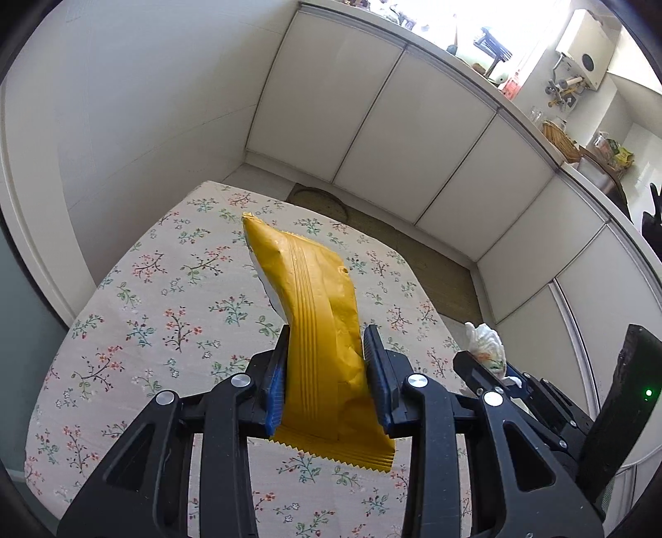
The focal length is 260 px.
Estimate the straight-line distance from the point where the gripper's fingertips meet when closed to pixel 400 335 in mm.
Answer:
301

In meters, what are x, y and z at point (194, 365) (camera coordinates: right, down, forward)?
(-0.156, 0.108, 0.246)

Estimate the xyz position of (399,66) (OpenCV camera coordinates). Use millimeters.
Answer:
(228, -680, 627)

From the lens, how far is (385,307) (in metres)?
0.427

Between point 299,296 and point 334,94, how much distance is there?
35.24 inches

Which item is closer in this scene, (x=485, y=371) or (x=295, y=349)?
(x=295, y=349)

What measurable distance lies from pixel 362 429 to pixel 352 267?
14.44 inches

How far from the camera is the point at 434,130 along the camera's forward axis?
2.513ft

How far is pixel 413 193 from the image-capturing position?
3.157 feet

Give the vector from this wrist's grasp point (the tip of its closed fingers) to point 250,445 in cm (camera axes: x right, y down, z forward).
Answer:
(-8.5, 15.3, 8.6)

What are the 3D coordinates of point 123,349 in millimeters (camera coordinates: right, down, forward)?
(-239, 90, 210)

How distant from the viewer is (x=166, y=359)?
23.3 cm

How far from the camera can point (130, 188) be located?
1.240ft

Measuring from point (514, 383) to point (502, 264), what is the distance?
3.363 feet

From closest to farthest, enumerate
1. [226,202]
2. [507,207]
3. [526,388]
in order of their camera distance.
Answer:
[526,388] → [226,202] → [507,207]

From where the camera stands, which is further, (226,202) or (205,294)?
(226,202)

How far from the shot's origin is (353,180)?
3.184 ft

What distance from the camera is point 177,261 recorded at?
0.315m

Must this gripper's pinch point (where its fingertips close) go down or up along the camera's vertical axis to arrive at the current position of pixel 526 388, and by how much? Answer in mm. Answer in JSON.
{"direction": "down", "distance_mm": 53}

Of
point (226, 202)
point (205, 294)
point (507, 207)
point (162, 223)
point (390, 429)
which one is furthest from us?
point (507, 207)

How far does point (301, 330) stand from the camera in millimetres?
91

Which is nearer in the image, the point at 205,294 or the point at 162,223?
the point at 205,294

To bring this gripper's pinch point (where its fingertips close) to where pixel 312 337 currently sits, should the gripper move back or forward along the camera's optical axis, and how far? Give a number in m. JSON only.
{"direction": "back", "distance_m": 0.039}

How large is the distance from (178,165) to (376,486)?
2.489 feet

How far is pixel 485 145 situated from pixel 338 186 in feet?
2.037

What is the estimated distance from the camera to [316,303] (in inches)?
3.81

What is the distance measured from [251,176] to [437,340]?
0.916 metres
